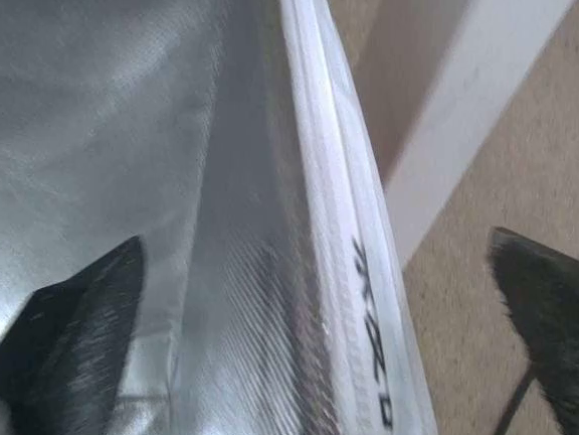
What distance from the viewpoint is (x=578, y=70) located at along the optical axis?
0.614 meters

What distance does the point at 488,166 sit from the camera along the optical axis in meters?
0.503

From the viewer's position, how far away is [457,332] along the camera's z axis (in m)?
0.407

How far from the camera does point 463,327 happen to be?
0.410m

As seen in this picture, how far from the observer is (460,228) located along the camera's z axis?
45.9cm

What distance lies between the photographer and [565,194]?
0.510 metres

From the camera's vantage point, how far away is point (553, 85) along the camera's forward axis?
23.20 inches

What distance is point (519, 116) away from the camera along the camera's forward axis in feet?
1.801

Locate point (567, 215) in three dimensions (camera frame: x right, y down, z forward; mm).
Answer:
(279, -1, 497)

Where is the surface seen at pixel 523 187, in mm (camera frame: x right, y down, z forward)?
(235, -22, 500)

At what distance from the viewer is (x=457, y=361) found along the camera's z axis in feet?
1.298

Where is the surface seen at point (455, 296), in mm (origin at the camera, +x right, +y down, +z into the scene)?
(143, 52, 423)
